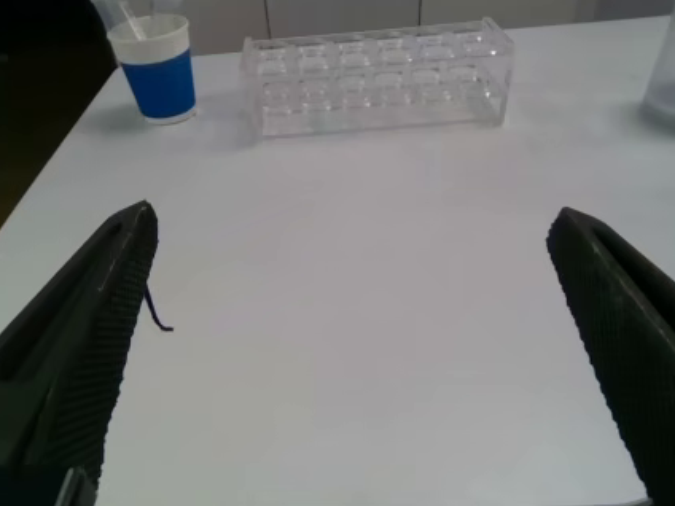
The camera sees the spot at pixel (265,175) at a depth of 0.443 m.
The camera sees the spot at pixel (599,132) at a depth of 0.469 m.
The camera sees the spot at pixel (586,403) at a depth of 0.274 m.
